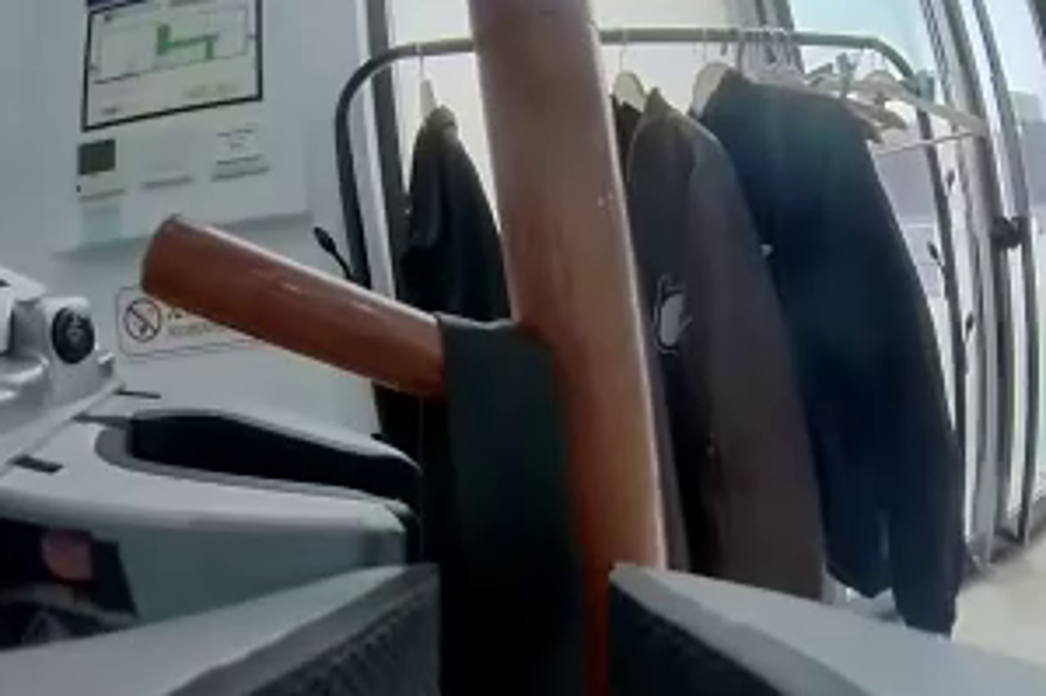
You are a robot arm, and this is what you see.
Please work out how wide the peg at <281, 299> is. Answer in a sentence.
It measures about 1.6 centimetres.
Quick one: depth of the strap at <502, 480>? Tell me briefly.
Looks like 10.8 centimetres.
